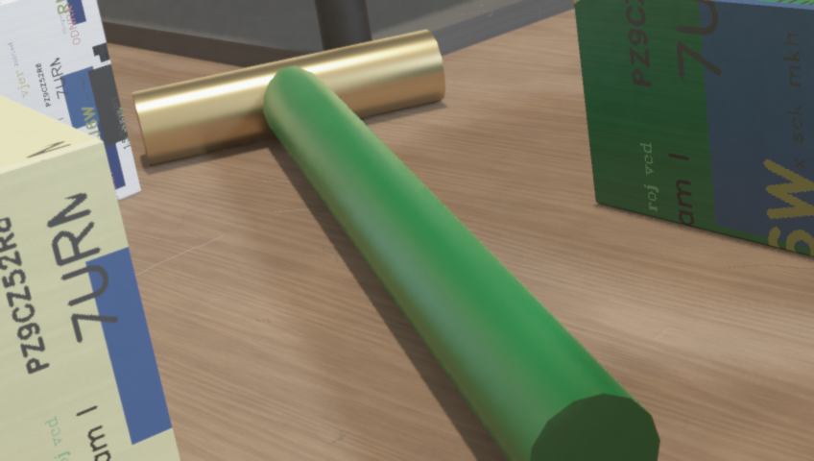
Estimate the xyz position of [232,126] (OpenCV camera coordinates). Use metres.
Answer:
(-0.061, -0.037, 0.486)

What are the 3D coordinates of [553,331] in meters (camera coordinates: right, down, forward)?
(0.028, 0.019, 0.265)

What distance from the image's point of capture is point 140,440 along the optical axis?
0.866 ft

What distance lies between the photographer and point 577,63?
1.753 ft

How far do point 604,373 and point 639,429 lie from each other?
0.013 meters

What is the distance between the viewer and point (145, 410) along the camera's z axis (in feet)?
0.863

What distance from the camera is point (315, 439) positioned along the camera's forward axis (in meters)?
0.290

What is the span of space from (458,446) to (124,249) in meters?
0.078

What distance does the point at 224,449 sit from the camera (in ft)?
0.957

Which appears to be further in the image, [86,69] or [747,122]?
[86,69]

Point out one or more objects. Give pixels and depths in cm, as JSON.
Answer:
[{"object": "hammer", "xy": [413, 239], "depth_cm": 32.1}]

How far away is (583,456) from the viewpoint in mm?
240

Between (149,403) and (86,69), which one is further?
(86,69)

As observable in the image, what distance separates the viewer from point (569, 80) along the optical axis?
51.5 cm

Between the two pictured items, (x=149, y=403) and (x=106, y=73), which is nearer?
(x=149, y=403)

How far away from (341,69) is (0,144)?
0.820ft

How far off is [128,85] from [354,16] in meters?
0.133

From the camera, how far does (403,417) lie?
0.293m
